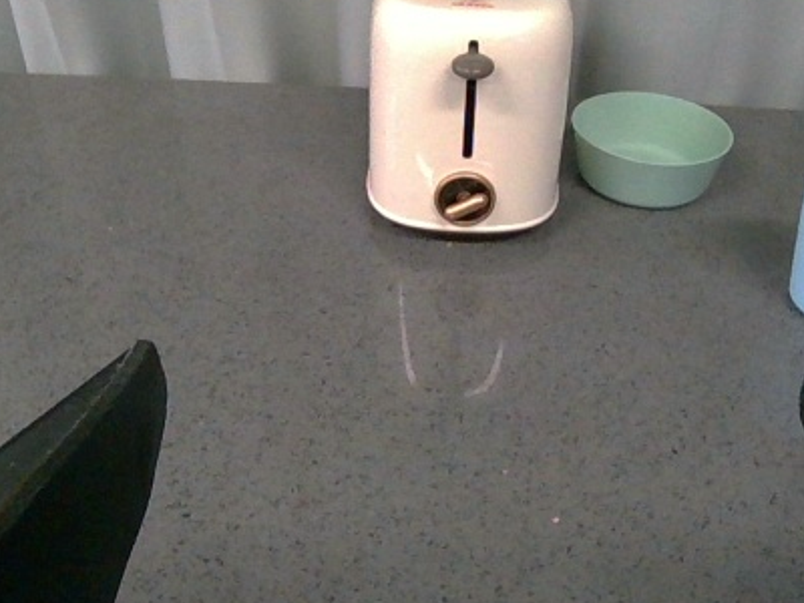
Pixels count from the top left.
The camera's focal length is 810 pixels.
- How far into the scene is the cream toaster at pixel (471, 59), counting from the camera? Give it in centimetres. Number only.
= 46.0
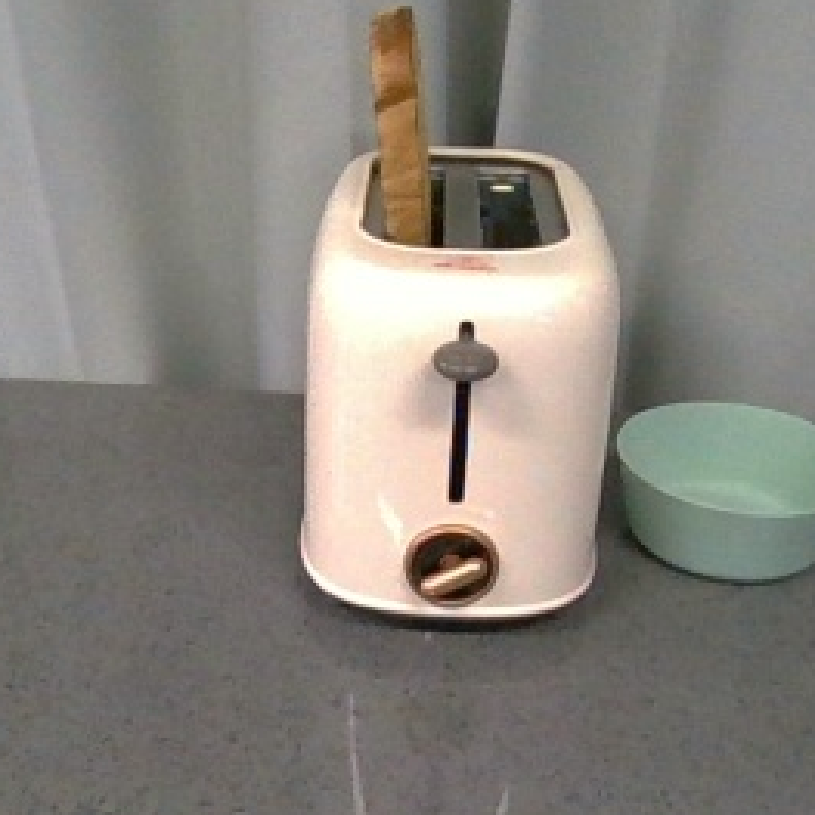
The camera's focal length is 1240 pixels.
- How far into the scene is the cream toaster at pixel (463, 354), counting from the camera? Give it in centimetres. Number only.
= 46.0
